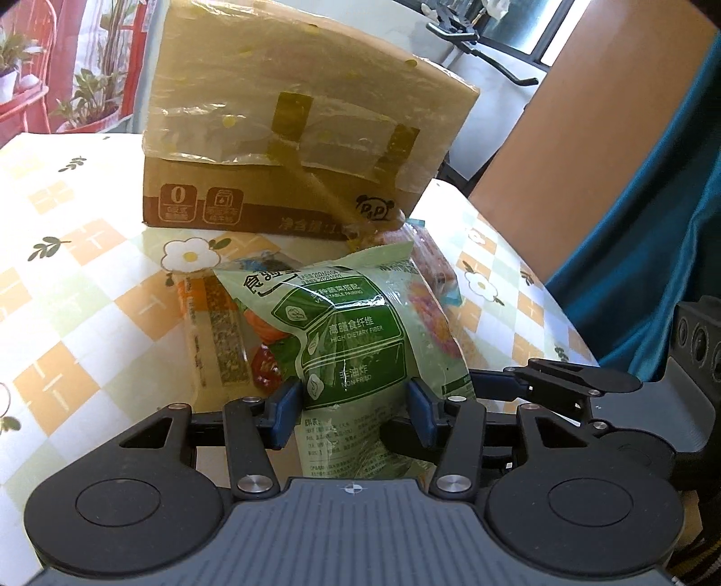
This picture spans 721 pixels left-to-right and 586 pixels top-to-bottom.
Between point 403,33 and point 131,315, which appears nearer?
point 131,315

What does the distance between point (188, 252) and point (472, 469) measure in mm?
275

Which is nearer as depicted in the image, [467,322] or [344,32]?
[344,32]

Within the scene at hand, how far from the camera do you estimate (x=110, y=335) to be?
183mm

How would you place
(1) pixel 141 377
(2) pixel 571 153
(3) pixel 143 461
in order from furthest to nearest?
(2) pixel 571 153, (1) pixel 141 377, (3) pixel 143 461

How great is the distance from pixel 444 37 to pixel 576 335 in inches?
41.52

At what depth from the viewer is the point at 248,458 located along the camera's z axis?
68mm

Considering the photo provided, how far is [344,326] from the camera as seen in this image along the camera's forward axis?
13.2 cm

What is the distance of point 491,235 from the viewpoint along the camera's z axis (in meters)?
0.55

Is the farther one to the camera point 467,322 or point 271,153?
point 467,322

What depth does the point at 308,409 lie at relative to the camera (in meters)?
0.13

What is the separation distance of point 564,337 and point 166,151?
528 millimetres

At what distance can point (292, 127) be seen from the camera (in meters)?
0.24

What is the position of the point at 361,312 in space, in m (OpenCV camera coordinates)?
(0.002, 0.003, 0.137)

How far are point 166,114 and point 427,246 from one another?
26.1cm

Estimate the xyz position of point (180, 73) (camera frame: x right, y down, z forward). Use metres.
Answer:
(-0.127, -0.166, 0.173)

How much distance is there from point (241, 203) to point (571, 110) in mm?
627

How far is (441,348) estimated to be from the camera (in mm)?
151

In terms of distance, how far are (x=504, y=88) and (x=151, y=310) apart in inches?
62.96

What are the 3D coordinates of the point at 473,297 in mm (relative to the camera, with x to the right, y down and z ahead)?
(138, -9, 380)

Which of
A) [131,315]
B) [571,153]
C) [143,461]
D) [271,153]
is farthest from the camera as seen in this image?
[571,153]

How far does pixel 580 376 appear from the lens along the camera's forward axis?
15.7 cm

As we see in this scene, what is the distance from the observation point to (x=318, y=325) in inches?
5.20
